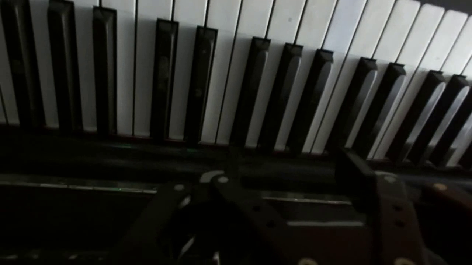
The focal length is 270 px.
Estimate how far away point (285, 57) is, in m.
0.208
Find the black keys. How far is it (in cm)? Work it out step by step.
Position in the image: (165, 75)
Endpoints: (158, 139), (167, 20)
Span in pixels = √((167 − 158)² + (139 − 20)²) = 119 px
Actual span ≈ 9.4 cm
Depth = focal length × actual span ÷ span in pixels = 270 × 9.4 ÷ 119 = 21.3 cm
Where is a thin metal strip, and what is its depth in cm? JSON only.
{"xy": [80, 187], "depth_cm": 19.1}
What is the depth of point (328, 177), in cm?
25.2
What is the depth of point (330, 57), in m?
0.213
